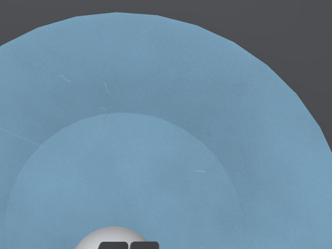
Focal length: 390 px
The depth at the plate @ (131, 144) is 18.1 centimetres.
By my estimate, the spot at pixel (96, 133) is 18.1 centimetres from the camera.
Seen from the camera, the spot at pixel (140, 173) lies at a depth of 18.2 centimetres.
The actual distance between the spot at pixel (6, 146) and the plate @ (131, 144) is close to 5.8 centimetres.
Relative to the camera, the spot at pixel (135, 226) sits at a depth of 18.3 centimetres.
In this image, the depth of the spot at pixel (251, 178) is roughly 17.9 centimetres.
The distance from the spot at pixel (140, 173) to the spot at pixel (135, 226) is 2.6 centimetres.
The spot at pixel (81, 133) has a depth from the camera of 18.1 centimetres.
